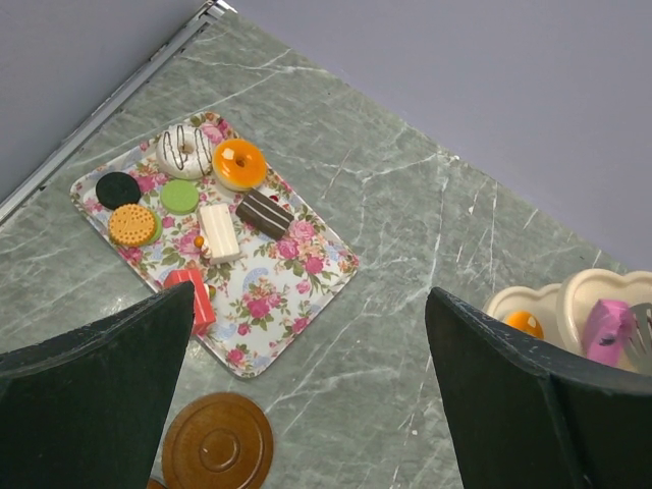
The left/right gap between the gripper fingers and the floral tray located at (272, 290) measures 2.3 in left.
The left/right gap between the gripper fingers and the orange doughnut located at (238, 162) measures 4.2 in left.
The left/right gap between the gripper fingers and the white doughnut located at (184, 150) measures 6.8 in left.
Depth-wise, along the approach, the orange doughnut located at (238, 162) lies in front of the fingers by 12.7 in.
